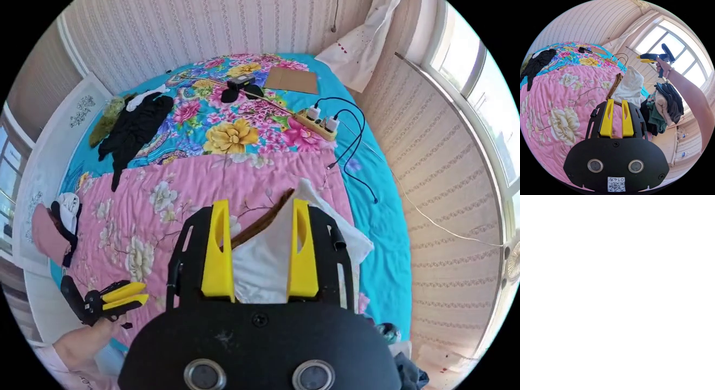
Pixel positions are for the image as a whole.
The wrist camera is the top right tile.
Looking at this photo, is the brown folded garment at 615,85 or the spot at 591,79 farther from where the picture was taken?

brown folded garment at 615,85

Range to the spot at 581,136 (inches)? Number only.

8.4

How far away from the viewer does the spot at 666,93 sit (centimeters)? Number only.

33.9

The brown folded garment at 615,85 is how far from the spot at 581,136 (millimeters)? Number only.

472

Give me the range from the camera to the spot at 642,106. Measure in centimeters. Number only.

51.2

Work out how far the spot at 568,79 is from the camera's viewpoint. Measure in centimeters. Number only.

30.0

